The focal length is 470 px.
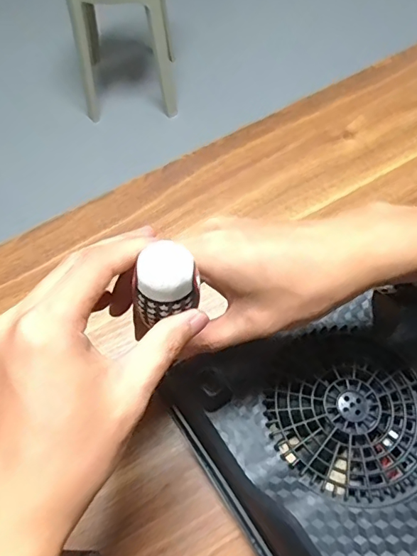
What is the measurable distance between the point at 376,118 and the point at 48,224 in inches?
15.02

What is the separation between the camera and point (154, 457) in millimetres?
381

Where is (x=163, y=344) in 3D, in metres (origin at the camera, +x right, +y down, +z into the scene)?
(-0.022, 0.032, 0.228)

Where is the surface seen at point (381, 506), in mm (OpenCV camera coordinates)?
(115, 154, 327)

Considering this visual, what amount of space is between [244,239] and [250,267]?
0.052ft

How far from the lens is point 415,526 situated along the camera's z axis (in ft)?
1.056

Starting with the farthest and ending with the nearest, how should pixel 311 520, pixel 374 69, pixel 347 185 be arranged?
pixel 374 69 > pixel 347 185 > pixel 311 520

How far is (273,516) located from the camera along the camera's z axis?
33.3cm

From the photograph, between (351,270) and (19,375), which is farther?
(351,270)

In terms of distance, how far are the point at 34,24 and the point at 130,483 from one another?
96.85 inches

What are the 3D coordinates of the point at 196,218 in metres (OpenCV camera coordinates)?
(-0.013, -0.061, 0.481)

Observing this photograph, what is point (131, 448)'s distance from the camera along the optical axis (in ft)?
1.254

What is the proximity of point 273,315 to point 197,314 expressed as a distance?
0.048m

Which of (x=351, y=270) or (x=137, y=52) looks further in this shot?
(x=137, y=52)

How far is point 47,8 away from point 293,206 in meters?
2.292

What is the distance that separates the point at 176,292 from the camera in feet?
0.734

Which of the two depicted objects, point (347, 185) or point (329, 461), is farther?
point (347, 185)

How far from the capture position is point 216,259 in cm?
25.3

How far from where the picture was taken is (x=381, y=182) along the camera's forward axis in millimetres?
503

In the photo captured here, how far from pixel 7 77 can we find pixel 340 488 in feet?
8.402

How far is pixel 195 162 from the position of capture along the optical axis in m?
0.508

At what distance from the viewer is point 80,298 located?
0.203 meters

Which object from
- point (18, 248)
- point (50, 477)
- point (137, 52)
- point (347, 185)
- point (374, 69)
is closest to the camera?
point (50, 477)
